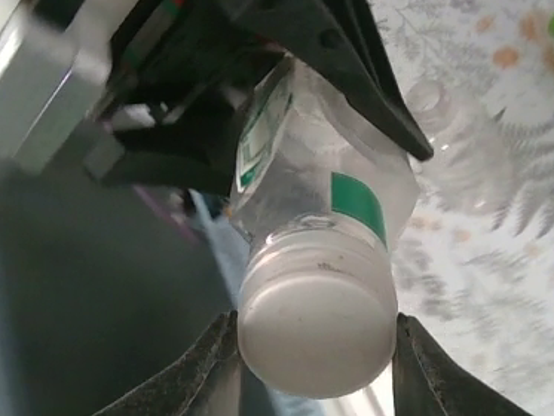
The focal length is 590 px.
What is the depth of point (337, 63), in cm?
21.2
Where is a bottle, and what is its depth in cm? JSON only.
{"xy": [324, 193], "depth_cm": 17.6}
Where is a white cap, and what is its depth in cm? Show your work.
Pixel: (318, 311)
Edge pixels: (317, 229), (317, 397)
Apparent size = 397 - 229 = 168 px
True size: about 4.2 cm
Distance from the camera = focal length * true size / apparent size = 590 * 4.2 / 168 = 14.8 cm
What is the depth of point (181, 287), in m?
0.629
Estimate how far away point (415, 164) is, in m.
0.541
